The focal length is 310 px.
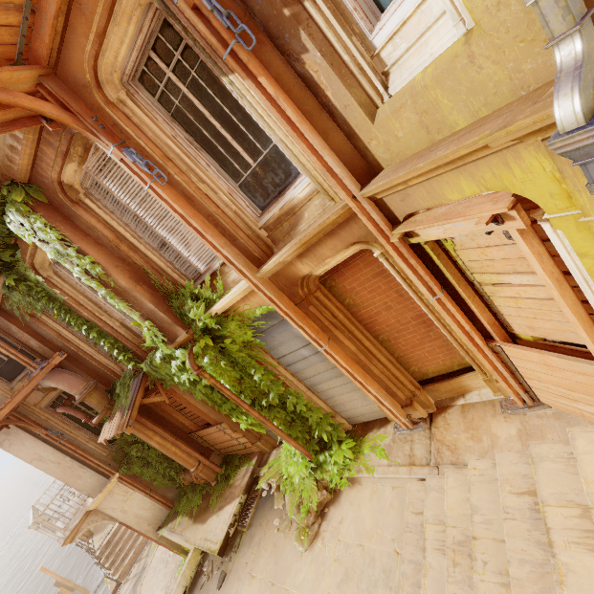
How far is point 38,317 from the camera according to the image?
873 cm

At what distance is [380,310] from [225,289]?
9.83 ft

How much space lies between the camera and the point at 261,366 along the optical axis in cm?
685

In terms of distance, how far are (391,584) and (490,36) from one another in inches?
273

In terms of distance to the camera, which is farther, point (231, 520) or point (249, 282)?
point (231, 520)

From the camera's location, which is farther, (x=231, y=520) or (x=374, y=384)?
(x=231, y=520)

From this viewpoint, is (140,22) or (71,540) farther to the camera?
(71,540)

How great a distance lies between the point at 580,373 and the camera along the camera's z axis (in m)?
3.80

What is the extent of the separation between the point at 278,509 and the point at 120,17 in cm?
975

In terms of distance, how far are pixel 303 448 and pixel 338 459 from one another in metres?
0.87

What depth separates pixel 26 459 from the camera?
953cm

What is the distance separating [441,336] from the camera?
5619 mm

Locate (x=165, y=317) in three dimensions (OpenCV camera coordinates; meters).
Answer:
(-2.70, 0.41, 6.28)

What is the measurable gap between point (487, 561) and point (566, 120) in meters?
4.62

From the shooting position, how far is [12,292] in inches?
309

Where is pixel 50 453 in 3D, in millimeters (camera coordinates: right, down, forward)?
(-7963, 5058, 9812)

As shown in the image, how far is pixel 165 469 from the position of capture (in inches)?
428

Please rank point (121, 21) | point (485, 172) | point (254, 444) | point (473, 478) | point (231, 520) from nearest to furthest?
point (485, 172) < point (121, 21) < point (473, 478) < point (231, 520) < point (254, 444)

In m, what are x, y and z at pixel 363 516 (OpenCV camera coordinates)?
(1.29, 4.30, 6.04)

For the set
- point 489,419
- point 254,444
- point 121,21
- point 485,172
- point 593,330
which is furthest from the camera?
point 254,444

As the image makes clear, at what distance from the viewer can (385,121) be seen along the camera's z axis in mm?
3120

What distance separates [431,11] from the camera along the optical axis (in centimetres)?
237

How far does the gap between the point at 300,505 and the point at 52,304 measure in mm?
7772
